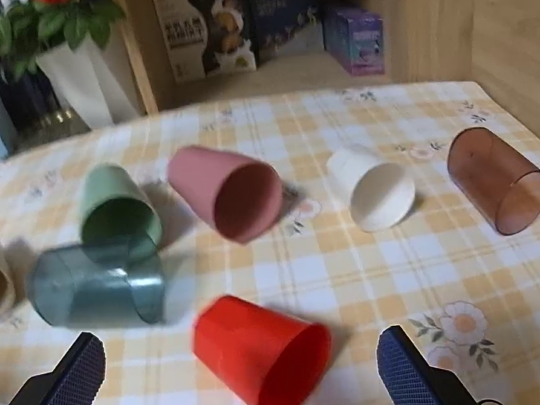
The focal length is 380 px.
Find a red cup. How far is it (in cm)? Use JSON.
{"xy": [262, 358], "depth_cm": 18.2}
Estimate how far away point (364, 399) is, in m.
0.210
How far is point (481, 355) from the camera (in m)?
0.209
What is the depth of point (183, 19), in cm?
63.2
